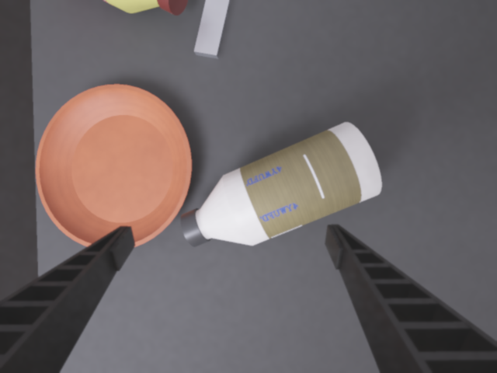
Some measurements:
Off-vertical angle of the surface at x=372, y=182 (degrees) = 53
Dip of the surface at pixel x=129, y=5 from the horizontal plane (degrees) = 86
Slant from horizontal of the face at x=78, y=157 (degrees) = 0
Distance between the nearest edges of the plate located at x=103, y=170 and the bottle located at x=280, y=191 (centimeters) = 1.1
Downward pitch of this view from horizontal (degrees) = 83
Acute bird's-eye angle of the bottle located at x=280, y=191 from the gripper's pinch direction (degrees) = 22
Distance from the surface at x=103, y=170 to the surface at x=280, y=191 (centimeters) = 19.0
